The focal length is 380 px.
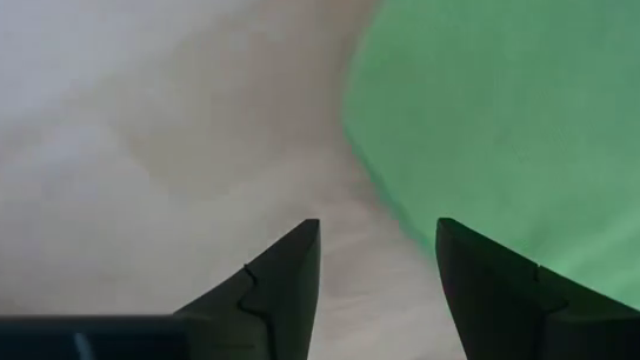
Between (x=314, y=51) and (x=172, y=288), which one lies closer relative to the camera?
(x=314, y=51)

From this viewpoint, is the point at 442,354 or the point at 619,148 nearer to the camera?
the point at 619,148

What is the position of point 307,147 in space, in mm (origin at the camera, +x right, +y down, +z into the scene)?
(-4, -12, 141)

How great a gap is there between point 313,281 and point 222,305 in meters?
0.033

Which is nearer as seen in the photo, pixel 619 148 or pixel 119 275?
pixel 619 148

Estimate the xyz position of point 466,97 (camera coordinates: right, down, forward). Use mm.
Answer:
(52, -30, 132)

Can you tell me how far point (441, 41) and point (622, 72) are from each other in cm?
6.9

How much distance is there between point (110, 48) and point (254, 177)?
0.062m

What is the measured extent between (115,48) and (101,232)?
74mm

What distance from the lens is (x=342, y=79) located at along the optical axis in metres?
0.129

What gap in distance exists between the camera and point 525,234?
161mm

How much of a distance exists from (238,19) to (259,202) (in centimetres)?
6.7

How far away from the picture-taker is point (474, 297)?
0.080 meters

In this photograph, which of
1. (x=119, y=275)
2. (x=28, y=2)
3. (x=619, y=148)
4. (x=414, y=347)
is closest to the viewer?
(x=28, y=2)

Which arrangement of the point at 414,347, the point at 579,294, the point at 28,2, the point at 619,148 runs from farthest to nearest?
the point at 414,347
the point at 619,148
the point at 28,2
the point at 579,294

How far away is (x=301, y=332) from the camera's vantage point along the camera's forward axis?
0.267 ft

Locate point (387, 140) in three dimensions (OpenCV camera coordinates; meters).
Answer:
(0.025, -0.015, 0.140)

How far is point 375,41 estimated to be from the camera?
12.3cm

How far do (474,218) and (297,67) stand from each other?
95 mm

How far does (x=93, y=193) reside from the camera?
0.148 meters

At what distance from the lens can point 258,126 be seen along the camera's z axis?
136mm

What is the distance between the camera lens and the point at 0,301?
0.173 meters

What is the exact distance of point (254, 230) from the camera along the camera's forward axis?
0.158m
